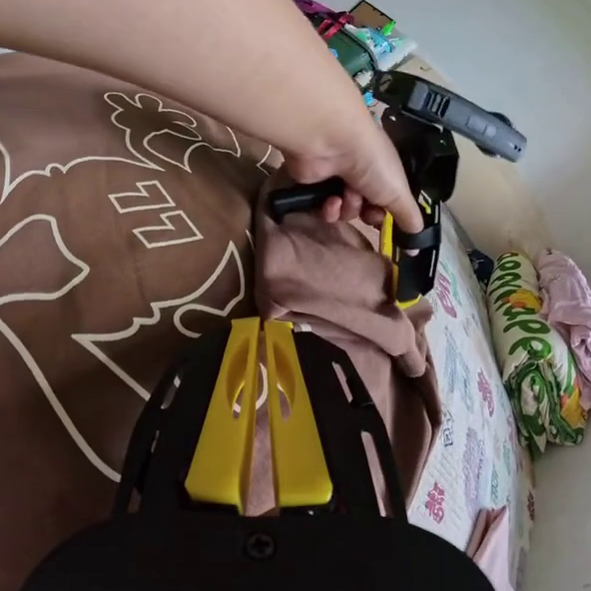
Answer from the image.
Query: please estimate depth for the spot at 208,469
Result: 5.8 centimetres.
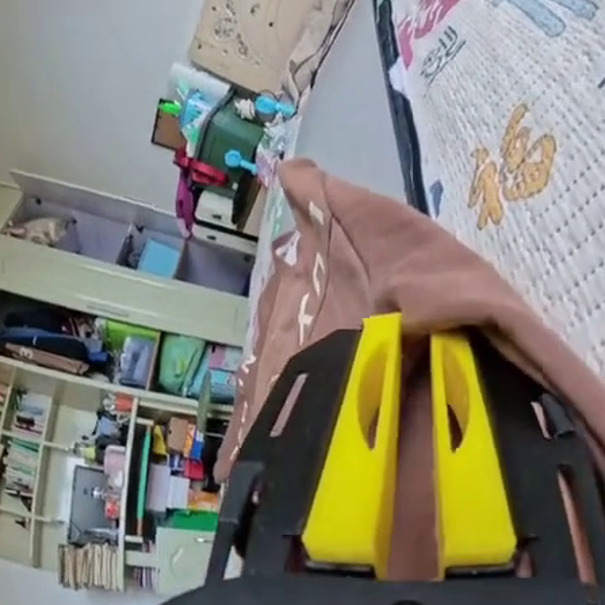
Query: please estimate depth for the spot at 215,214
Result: 231.9 centimetres.
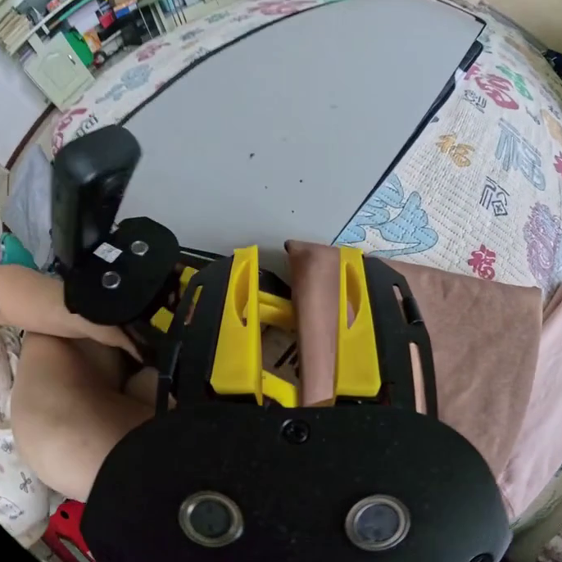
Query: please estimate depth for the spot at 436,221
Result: 26.3 centimetres.
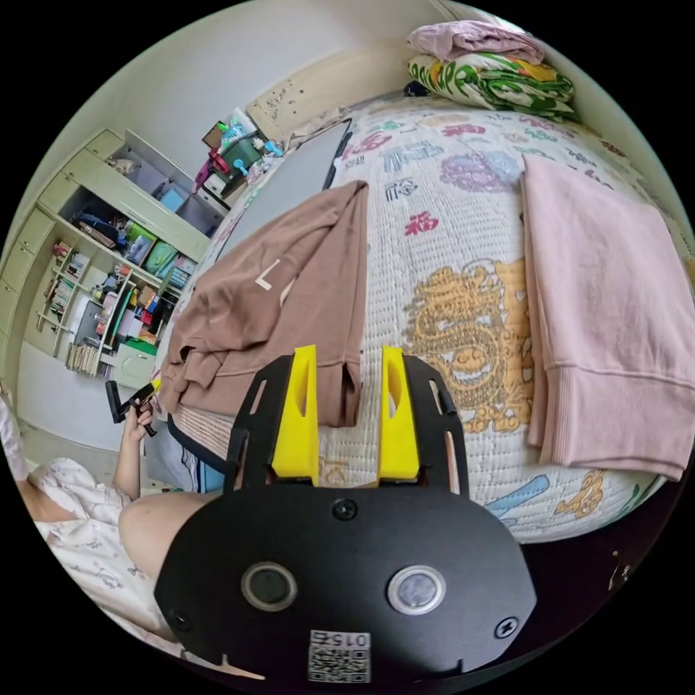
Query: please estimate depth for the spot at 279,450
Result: 6.5 centimetres.
